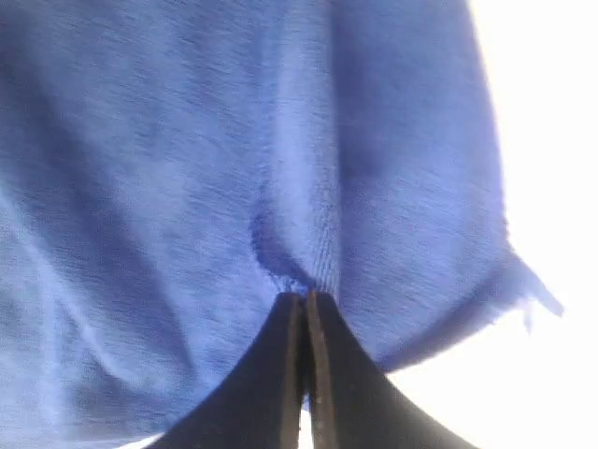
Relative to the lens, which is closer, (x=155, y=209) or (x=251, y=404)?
(x=251, y=404)

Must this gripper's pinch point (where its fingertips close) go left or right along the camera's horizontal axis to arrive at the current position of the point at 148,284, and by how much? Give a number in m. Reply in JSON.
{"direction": "left", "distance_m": 0.050}

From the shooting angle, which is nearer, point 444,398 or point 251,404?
point 251,404

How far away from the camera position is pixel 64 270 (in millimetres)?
142

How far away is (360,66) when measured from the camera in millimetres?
142

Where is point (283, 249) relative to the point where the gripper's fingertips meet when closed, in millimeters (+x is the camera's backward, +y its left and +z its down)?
(-25, 6, -18)

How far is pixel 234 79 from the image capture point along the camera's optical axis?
13.9cm

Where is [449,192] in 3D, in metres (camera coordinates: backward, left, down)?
(-0.154, -0.051, -0.004)

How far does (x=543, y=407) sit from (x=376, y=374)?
0.157m

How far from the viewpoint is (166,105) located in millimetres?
138

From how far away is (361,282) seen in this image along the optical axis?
15.5 centimetres

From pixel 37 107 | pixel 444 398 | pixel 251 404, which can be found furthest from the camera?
pixel 444 398

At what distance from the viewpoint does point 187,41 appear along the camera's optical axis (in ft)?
0.442

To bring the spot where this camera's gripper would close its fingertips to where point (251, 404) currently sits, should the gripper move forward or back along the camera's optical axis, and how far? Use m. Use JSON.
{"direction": "back", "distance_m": 0.050}

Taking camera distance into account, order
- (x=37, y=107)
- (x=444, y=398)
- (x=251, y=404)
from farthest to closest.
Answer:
(x=444, y=398)
(x=37, y=107)
(x=251, y=404)

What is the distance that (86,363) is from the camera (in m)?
0.152

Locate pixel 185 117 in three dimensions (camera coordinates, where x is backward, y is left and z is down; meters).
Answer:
(-0.139, 0.034, -0.026)

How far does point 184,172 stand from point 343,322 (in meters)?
0.072

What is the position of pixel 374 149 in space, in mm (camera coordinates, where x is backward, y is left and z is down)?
(-149, -25, -18)

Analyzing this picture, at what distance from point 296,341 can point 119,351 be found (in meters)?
0.082

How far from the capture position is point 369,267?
155 mm

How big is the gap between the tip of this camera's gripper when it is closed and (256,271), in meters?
0.034

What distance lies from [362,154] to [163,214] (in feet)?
0.218

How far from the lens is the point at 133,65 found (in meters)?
0.135

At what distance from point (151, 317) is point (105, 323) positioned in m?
0.014

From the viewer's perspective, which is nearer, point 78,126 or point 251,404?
point 251,404

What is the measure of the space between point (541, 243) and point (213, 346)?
0.124m
